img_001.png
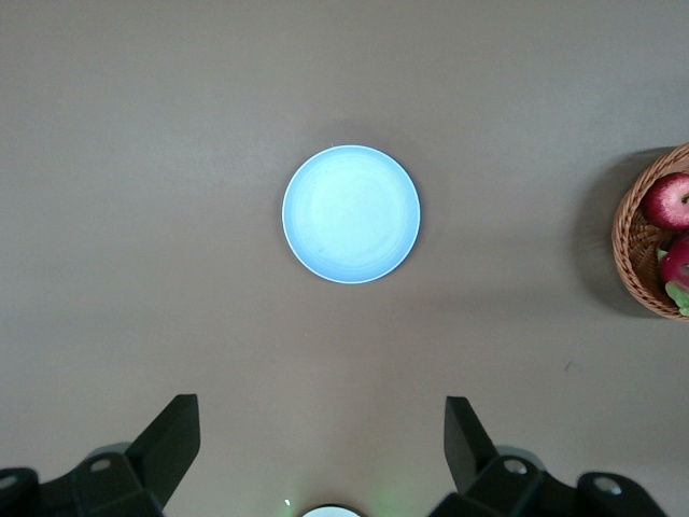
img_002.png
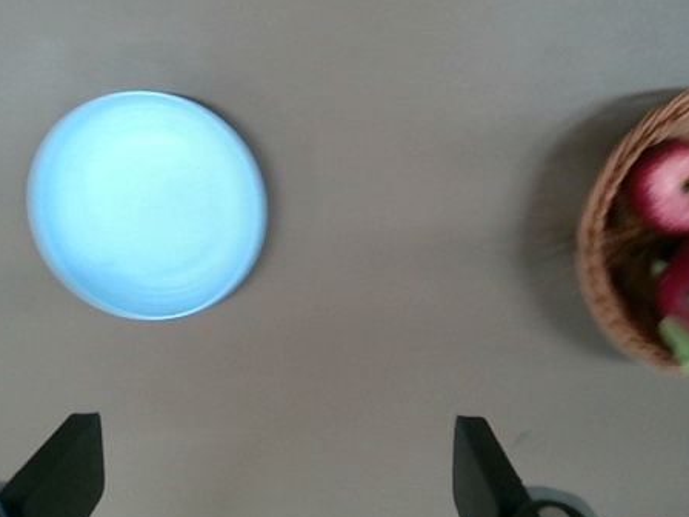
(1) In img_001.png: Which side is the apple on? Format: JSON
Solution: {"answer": "right"}
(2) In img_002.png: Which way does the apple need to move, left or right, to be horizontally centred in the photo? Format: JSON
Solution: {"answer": "left"}
